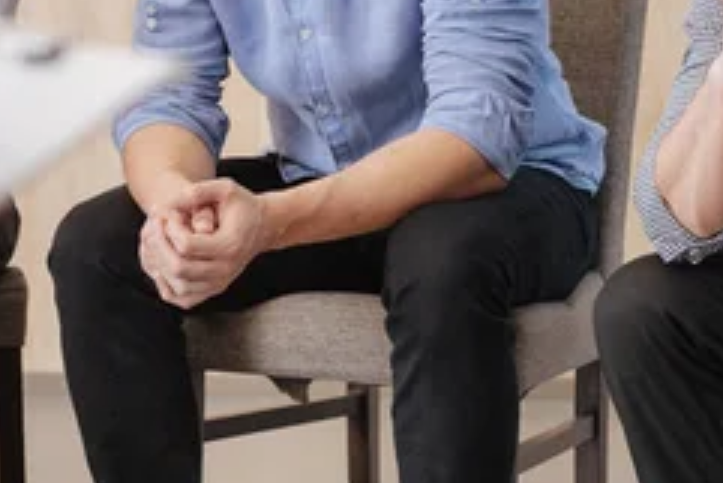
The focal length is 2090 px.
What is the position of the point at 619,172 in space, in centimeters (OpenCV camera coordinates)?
(29, -8, 238)

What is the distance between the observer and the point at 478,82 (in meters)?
2.16

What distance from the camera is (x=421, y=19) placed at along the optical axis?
2.29m

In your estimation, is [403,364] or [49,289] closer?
[403,364]

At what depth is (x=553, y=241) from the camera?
216cm

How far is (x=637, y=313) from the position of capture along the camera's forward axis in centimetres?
199

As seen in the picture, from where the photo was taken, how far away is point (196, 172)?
2.32 meters

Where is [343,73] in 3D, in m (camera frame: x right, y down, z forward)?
(-0.02, -0.19, 2.31)

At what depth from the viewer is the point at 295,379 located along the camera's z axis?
88.2 inches

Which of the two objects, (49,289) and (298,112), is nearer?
(298,112)

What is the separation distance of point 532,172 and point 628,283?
0.81 feet

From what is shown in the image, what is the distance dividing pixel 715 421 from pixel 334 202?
1.43ft

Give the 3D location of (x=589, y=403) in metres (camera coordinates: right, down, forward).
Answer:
(0.25, 0.18, 2.38)

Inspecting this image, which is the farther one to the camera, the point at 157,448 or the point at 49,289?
the point at 49,289

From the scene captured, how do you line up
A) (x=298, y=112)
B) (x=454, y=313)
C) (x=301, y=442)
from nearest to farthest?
(x=454, y=313)
(x=298, y=112)
(x=301, y=442)

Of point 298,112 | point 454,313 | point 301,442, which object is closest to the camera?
point 454,313

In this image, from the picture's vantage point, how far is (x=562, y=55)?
2.42 m

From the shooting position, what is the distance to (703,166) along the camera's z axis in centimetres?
201

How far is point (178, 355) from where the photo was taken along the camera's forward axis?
2178 millimetres

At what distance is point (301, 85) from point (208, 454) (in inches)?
42.2

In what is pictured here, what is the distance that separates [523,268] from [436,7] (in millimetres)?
312

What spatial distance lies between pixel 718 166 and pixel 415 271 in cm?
30

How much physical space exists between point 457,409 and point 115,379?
379 millimetres
